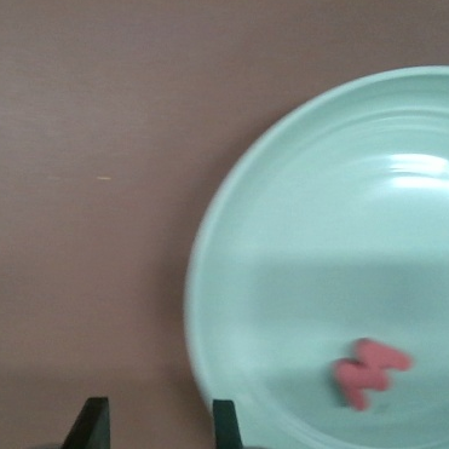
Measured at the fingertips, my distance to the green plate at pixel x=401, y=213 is 14 cm.
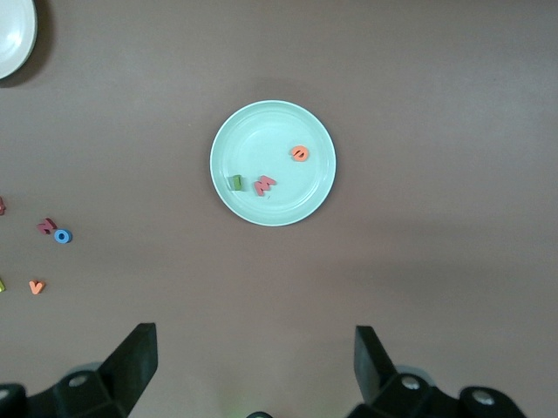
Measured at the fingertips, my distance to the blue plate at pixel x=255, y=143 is 42 cm.
